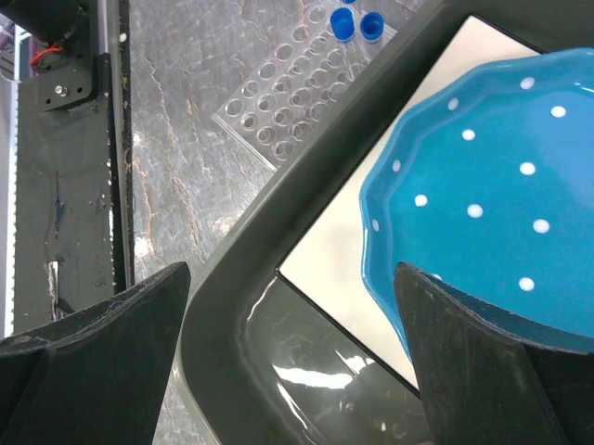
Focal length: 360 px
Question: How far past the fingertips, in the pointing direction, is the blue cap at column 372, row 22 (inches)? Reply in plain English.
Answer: Close to 5.7 inches.

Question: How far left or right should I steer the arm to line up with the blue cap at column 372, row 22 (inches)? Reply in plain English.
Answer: Maybe 1.9 inches right.

